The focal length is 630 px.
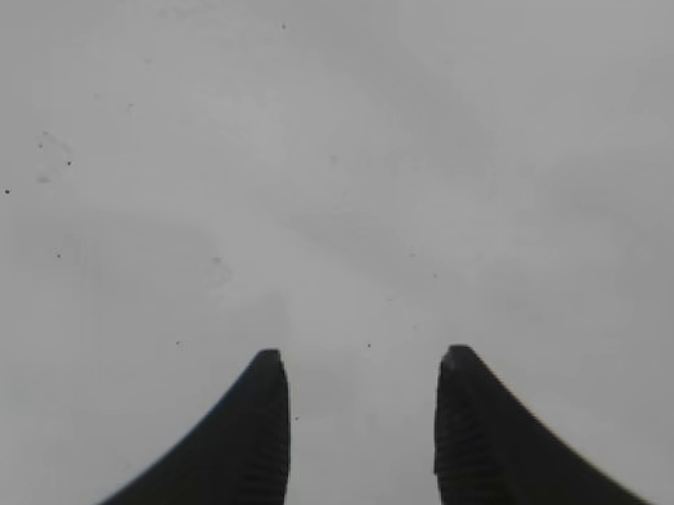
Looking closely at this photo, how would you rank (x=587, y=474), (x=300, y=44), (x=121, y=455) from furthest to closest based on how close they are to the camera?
(x=121, y=455) → (x=300, y=44) → (x=587, y=474)

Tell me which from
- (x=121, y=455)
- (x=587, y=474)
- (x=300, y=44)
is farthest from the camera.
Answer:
(x=121, y=455)

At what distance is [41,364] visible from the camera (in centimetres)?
30.9

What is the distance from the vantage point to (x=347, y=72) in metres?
0.27

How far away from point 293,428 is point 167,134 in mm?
150

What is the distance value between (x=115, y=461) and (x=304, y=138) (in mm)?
186

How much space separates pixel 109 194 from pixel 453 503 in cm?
22.7

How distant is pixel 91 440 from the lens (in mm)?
319

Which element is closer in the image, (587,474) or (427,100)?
(587,474)

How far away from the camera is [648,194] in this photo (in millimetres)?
271

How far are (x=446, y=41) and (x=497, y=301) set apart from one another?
0.384 ft

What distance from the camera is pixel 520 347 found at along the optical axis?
292mm

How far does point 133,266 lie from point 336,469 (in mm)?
138

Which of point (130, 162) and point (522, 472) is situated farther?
point (130, 162)

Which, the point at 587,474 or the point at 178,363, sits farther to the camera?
the point at 178,363

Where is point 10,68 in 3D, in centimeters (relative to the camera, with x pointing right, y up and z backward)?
(-13.8, 7.8, -27.4)

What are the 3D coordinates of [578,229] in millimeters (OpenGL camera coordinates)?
(107, 10, -276)

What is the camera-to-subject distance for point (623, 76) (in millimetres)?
259

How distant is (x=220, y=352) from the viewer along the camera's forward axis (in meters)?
0.30

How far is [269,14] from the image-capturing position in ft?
0.86

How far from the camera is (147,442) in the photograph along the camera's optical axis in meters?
0.32

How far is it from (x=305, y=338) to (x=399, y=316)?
4.5cm

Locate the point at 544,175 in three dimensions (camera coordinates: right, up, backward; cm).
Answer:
(9.1, 3.4, -27.1)
